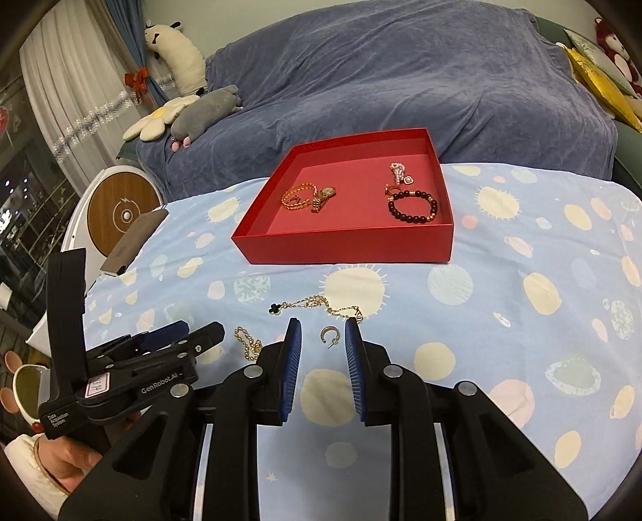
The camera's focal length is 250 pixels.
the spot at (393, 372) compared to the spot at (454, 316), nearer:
The spot at (393, 372).
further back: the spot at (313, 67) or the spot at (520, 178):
The spot at (313, 67).
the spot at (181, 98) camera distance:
43.6 inches.
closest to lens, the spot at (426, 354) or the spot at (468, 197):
The spot at (426, 354).
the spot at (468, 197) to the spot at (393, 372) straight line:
11.4 inches.
